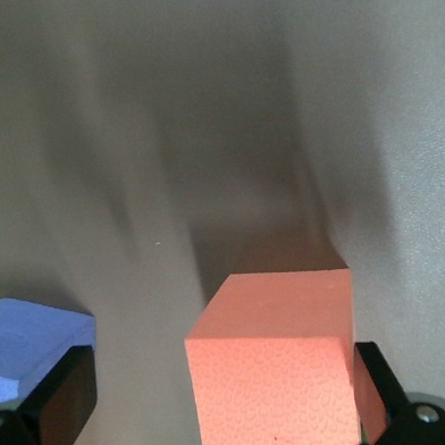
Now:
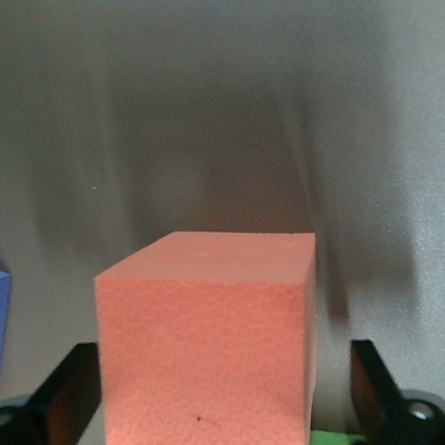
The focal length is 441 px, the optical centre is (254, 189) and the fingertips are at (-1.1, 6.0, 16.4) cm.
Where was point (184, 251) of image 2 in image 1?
[245, 301]
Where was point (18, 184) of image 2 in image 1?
[92, 242]
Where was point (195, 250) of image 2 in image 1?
[254, 300]
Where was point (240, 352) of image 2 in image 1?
[304, 389]
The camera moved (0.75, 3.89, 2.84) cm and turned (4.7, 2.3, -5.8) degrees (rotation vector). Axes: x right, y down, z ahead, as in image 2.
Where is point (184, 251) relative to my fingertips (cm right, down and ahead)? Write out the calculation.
Same point in image 1: (245, 301)
Lens distortion: small
Without the rotation = (245, 301) rotated by (-4.7, -2.3, 5.8) degrees = (213, 338)
Shift in y = 338 - 251 = 87 px
Pixels from centre = 338 - 189 = 149 px
Depth = (focal length * move down - pixels from centre * move ahead) / shift = (441 * 3.89 - 149 * 2.84) / 87 = (1715.49 - 423.16) / 87 = 1292.33 / 87 = 14.9 cm
Right of the camera = (x - centre x) * depth / focal length = (184 - 254) * 14.9 / 441 = -2.4 cm
Down from the camera = (y - centre y) * depth / focal length = (251 - 189) * 14.9 / 441 = 2.1 cm
From the fingertips = (right, down, depth) - fingertips = (-2.4, 2.1, 14.9) - (-1.1, 6.0, 16.4) = (-1.3, -3.9, -1.5) cm
If I closed now, would that point be between the fingertips? no
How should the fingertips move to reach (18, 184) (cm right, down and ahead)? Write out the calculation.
Same point in image 1: (92, 242)
Lens distortion: small
Without the rotation = (92, 242) rotated by (-4.7, -2.3, 5.8) degrees = (63, 262)
Shift in y = 262 - 184 = 78 px
Pixels from centre = 262 - 189 = 73 px
Depth = (focal length * move down - pixels from centre * move ahead) / shift = (441 * 3.89 - 73 * 2.84) / 78 = (1715.49 - 207.32) / 78 = 1508.17 / 78 = 19.3 cm
Right of the camera = (x - centre x) * depth / focal length = (18 - 254) * 19.3 / 441 = -10.3 cm
Down from the camera = (y - centre y) * depth / focal length = (184 - 189) * 19.3 / 441 = -0.2 cm
From the fingertips = (right, down, depth) - fingertips = (-10.3, -0.2, 19.3) - (-1.1, 6.0, 16.4) = (-9.2, -6.2, 2.9) cm
If I closed now, would that point be between the fingertips? no
